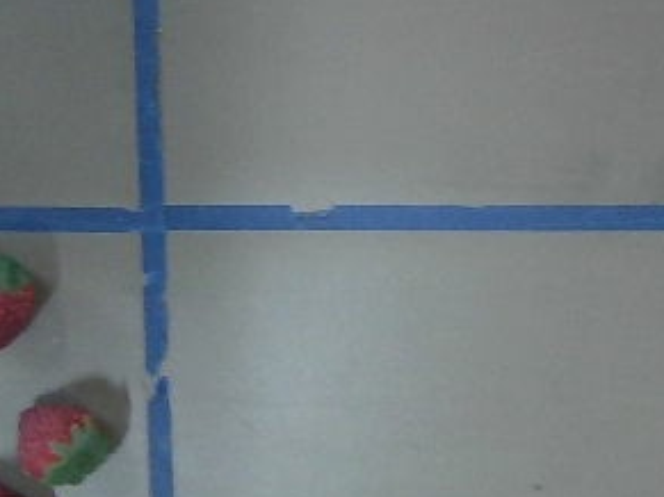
- From this vantage point, how far off is the surface at 231,55? Answer in a sentence.
- It's about 15.6 inches away.
- From this vantage point, how far off is the surface at 286,124? Answer in a sentence.
- It's about 15.6 inches away.
- From this vantage point, how far off is the surface at 498,420? Answer in a sentence.
- It's about 15.8 inches away.
- From this vantage point, how far off is the surface at 78,197? Answer in a sentence.
- It's about 16.3 inches away.
- From this vantage point, how far off is the surface at 30,352? Answer in a sentence.
- It's about 16.9 inches away.
- From this vantage point, how far off is the surface at 42,495? Answer in a sentence.
- It's about 17.2 inches away.
